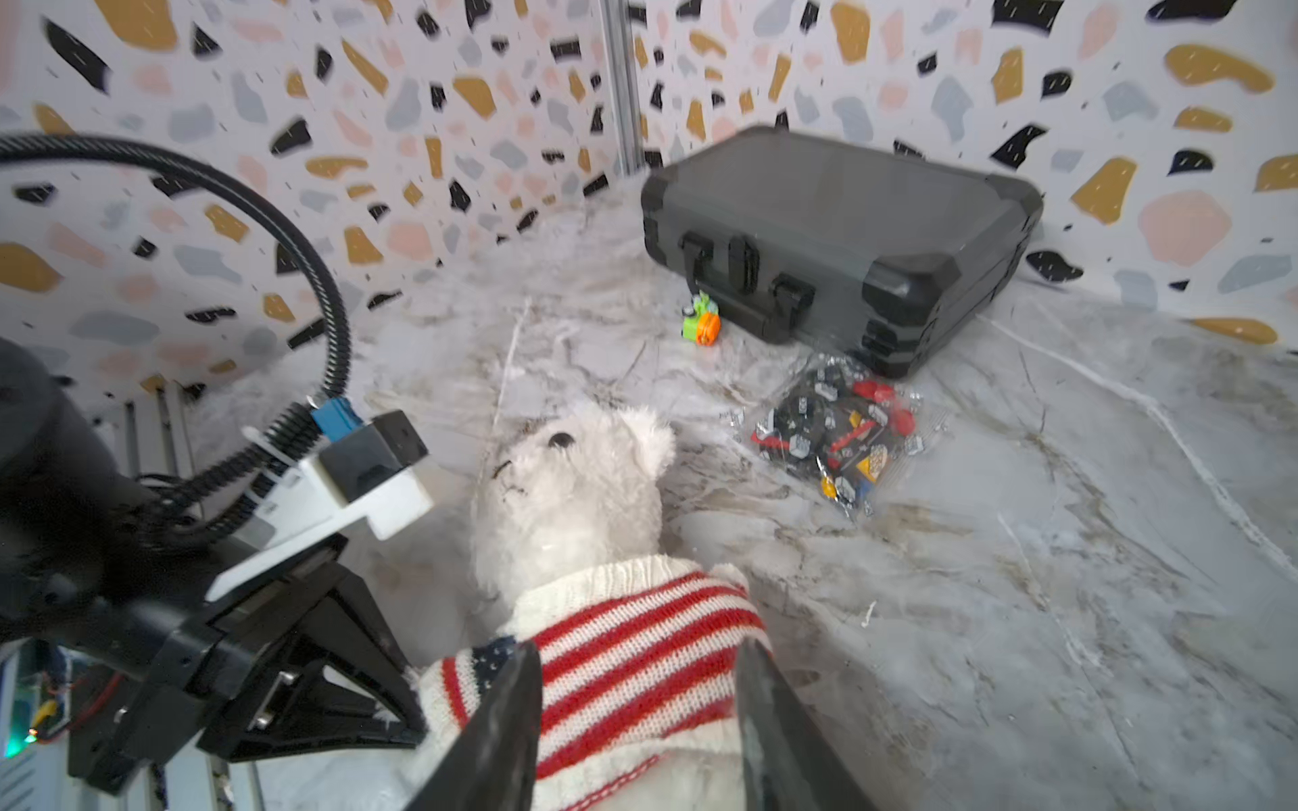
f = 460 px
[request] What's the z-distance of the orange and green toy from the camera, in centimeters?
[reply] 44.4 centimetres
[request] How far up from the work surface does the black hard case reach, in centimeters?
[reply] 10.0 centimetres
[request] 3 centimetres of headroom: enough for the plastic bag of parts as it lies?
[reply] No
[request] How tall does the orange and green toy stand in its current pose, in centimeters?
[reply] 2.7 centimetres
